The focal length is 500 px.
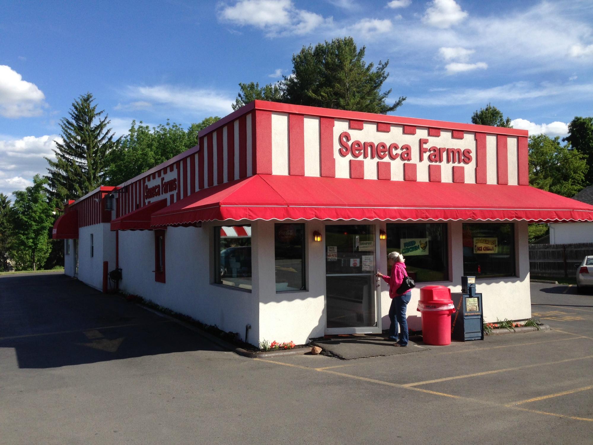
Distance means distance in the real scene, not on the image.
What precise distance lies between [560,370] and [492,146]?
6.10 m

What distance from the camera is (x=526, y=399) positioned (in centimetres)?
620

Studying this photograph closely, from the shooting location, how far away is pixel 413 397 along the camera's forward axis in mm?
6293

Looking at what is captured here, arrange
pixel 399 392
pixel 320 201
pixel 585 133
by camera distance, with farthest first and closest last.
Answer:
pixel 585 133 → pixel 320 201 → pixel 399 392

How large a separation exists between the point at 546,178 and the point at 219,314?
40.6 m

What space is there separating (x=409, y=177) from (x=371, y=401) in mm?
5941

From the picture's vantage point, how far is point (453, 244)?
11.1m

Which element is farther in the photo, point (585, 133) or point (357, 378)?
point (585, 133)

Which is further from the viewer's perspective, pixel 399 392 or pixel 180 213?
pixel 180 213

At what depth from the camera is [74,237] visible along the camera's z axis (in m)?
28.3

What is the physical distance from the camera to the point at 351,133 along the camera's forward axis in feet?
33.9

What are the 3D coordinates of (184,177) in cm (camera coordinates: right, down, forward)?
(-307, -124, 1360)

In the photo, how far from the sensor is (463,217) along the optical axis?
31.3 ft

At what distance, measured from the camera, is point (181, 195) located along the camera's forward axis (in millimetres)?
13852

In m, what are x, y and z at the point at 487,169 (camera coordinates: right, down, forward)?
(4.61, -1.27, 11.95)

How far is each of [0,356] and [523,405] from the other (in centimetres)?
877

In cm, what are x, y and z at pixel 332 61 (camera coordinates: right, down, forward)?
(256, -1133, 3494)

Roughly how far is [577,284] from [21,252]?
151 feet

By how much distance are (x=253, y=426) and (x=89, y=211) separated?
21.9 metres

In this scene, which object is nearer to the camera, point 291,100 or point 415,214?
point 415,214

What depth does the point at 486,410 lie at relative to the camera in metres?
5.78

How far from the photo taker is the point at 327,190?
927 centimetres

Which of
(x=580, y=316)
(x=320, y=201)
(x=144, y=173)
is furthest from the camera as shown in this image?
(x=144, y=173)
